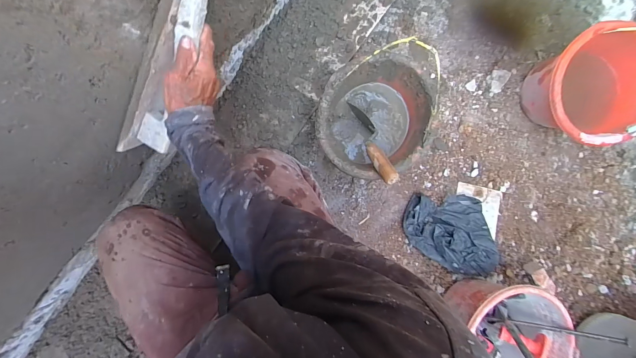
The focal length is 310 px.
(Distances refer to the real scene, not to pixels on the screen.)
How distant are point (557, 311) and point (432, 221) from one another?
356mm

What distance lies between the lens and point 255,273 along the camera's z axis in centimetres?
44.1

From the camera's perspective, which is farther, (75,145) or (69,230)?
(69,230)

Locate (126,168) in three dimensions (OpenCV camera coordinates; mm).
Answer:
(-403, -23, 644)

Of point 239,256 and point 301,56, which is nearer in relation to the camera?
point 239,256

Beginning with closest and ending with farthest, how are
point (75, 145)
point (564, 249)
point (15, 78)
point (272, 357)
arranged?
1. point (272, 357)
2. point (15, 78)
3. point (75, 145)
4. point (564, 249)

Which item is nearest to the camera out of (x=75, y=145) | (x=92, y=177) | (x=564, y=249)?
(x=75, y=145)

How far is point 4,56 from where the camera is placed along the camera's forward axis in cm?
31.0

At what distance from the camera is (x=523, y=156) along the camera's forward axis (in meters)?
0.936

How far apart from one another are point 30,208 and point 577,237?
138.9cm

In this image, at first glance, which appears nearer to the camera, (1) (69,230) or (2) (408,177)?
(1) (69,230)

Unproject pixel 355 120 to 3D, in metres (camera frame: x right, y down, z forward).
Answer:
(0.100, -0.156, 0.813)

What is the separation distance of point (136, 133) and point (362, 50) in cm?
65.9

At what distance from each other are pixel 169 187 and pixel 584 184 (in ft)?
4.177

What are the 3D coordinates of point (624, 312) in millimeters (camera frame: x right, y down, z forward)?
(1059, 462, 1057)

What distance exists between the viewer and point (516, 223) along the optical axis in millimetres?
941

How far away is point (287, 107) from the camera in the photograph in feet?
2.785

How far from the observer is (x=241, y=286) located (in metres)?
0.558

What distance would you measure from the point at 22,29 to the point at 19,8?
0.069ft

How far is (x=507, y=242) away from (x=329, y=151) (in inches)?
25.98

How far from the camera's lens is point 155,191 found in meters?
0.837

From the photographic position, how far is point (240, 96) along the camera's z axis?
0.859 m

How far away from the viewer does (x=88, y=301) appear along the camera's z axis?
2.712ft
